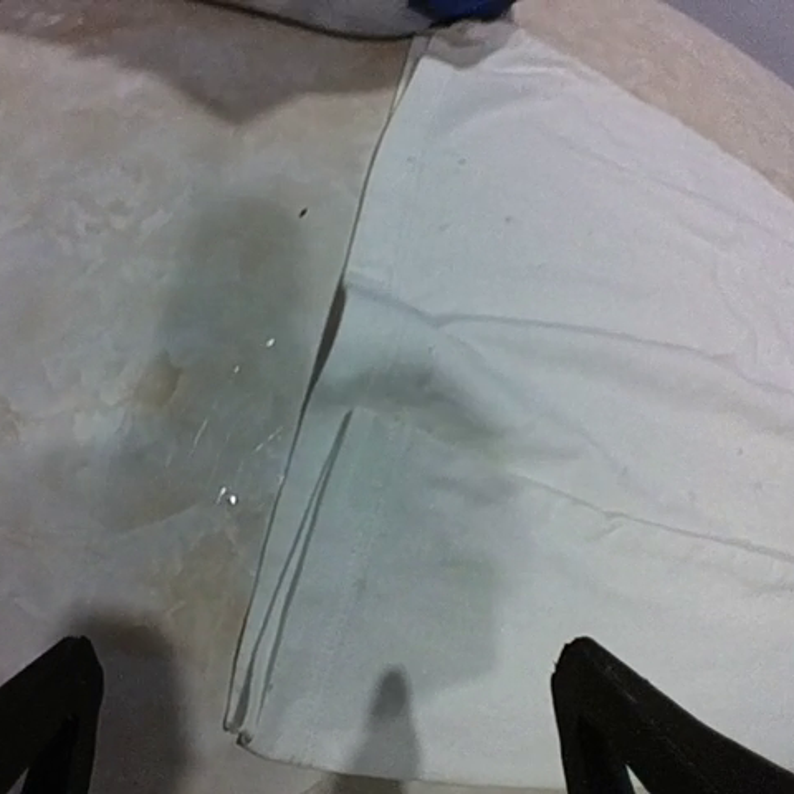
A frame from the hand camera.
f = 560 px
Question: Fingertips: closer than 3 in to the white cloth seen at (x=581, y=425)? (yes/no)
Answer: No

